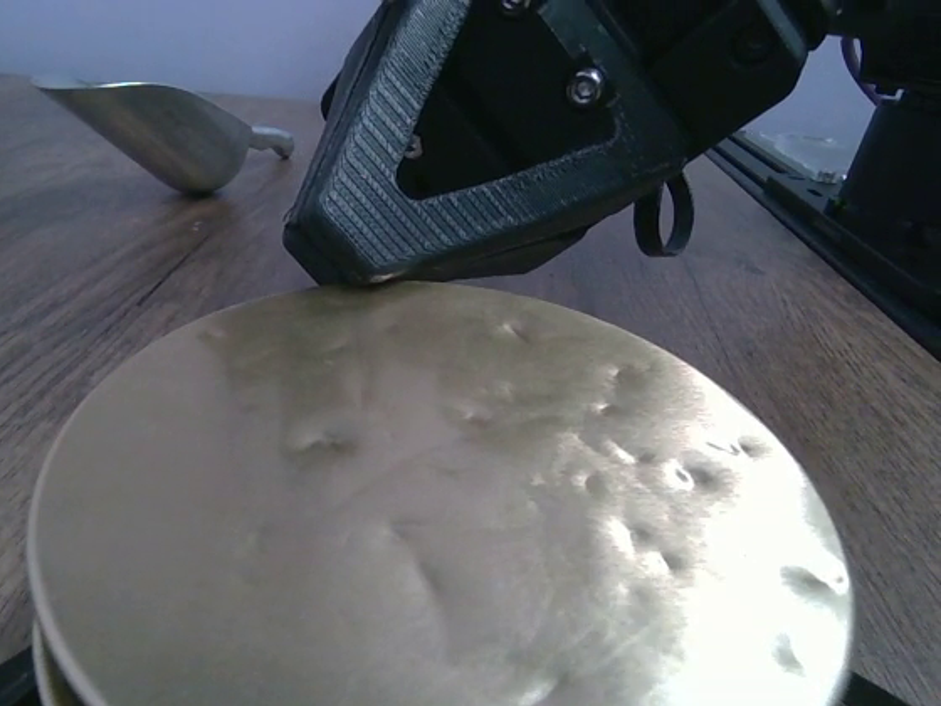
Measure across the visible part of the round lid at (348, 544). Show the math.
Actual span ≈ 7.9 cm
Opposite edges: (29, 541), (839, 549)
Span in pixels = √((839 - 29)² + (549 - 541)²) = 810 px
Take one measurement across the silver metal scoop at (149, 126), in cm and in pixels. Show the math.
Actual span ≈ 9.8 cm
Opposite edges: (34, 79), (241, 164)
Span in pixels = √((241 - 34)² + (164 - 79)²) = 224 px
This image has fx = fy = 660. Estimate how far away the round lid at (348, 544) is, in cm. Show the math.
Depth = focal length · actual span / span in pixels = 660 · 7.9 / 810 = 6.4 cm
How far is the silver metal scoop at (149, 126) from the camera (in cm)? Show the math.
Depth = focal length · actual span / span in pixels = 660 · 9.8 / 224 = 28.9 cm
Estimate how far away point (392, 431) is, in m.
0.076
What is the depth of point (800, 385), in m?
0.225
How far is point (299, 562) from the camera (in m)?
0.061
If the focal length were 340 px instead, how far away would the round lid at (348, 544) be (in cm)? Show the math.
Depth = focal length · actual span / span in pixels = 340 · 7.9 / 810 = 3.3 cm
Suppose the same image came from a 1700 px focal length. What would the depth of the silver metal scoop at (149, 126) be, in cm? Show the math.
Depth = focal length · actual span / span in pixels = 1700 · 9.8 / 224 = 74.4 cm
